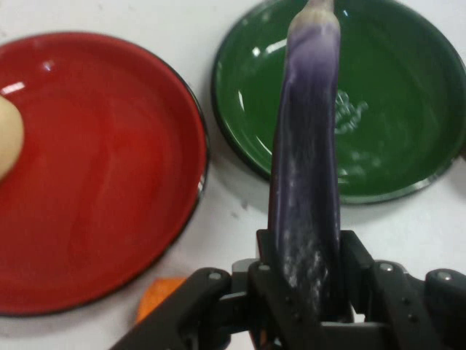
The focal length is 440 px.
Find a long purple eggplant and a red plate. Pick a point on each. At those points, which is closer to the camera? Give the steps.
Long purple eggplant: pixel (304, 203), depth ≈ 17.8 cm
Red plate: pixel (103, 187), depth ≈ 36.2 cm
Compare the depths: 17.8 < 36.2
Closer to the camera: long purple eggplant
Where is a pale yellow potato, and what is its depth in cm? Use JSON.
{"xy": [12, 127], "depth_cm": 34.2}
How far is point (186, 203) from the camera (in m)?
0.332
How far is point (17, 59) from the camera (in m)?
0.381
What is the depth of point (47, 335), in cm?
32.0
